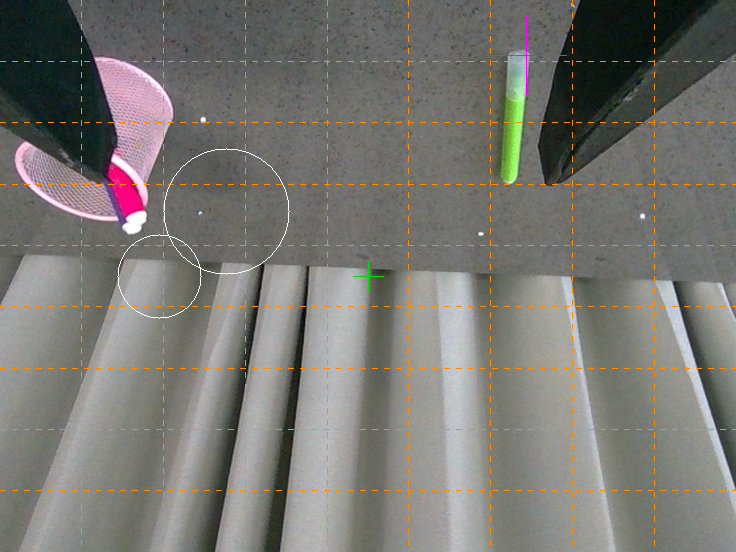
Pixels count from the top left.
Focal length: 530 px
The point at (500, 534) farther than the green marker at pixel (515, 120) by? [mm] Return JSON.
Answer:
{"result_mm": 97}
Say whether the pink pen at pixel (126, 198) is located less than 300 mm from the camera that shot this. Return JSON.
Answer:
{"result": false}
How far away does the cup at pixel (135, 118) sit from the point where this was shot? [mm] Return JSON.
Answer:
{"result_mm": 409}
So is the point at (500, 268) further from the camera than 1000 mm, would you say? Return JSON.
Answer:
{"result": false}
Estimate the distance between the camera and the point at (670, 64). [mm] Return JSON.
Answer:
{"result_mm": 66}
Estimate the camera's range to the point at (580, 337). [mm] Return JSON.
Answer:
{"result_mm": 614}
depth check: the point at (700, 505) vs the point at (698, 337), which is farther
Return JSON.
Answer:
{"result": "point at (698, 337)"}
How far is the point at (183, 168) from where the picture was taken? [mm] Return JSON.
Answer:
{"result_mm": 526}
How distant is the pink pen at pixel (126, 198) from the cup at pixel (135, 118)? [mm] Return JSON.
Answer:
{"result_mm": 64}
